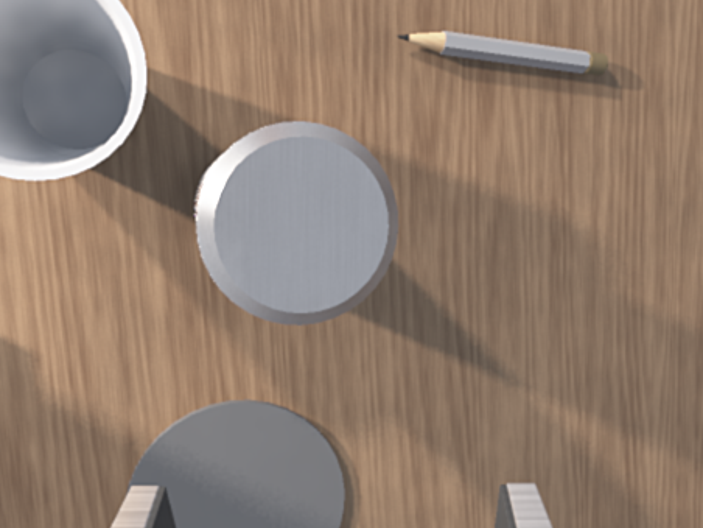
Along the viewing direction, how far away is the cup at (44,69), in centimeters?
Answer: 26.6cm
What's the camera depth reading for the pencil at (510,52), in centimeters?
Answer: 30.6cm
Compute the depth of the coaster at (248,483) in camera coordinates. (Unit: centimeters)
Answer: 30.7cm
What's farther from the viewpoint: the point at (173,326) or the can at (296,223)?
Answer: the point at (173,326)
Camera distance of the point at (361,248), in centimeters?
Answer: 17.2cm
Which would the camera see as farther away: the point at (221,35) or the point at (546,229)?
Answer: the point at (546,229)
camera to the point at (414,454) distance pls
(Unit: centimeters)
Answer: 33.0cm
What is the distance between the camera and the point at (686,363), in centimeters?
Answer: 36.2cm
